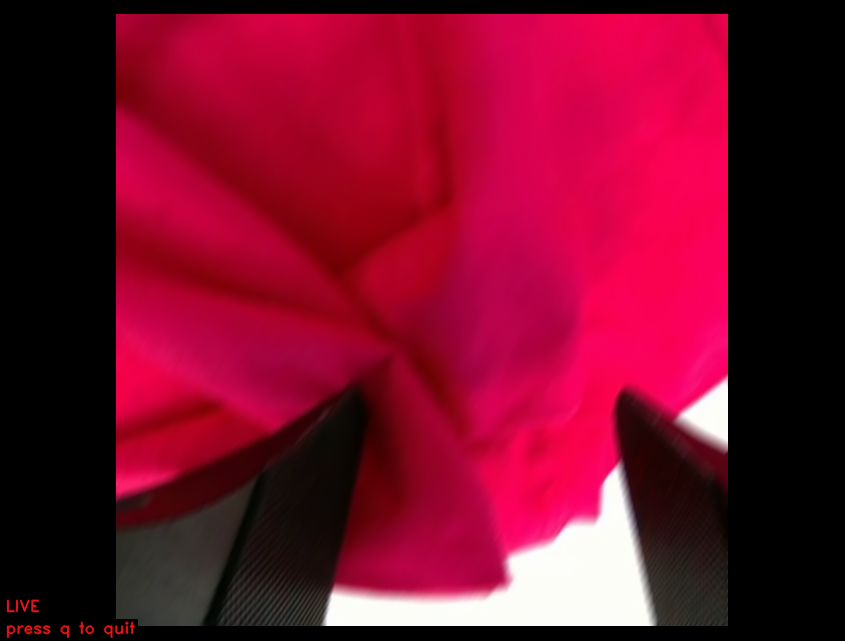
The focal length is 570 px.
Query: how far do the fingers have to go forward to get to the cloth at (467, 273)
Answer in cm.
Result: 2.1 cm.
